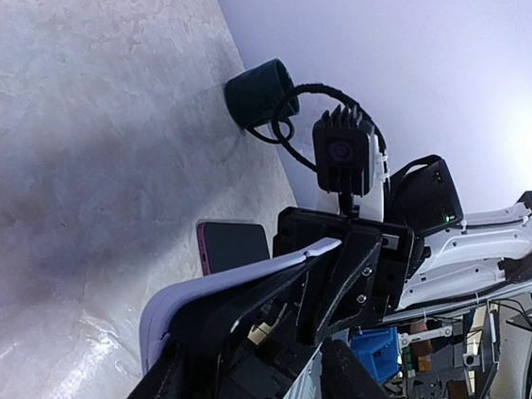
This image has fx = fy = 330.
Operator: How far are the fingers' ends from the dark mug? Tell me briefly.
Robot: That's about 40.3 cm.
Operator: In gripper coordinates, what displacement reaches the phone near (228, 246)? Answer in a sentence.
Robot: The gripper should go 2.5 cm left, 12.4 cm down and 23.3 cm forward.
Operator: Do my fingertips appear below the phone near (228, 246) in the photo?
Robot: Yes.
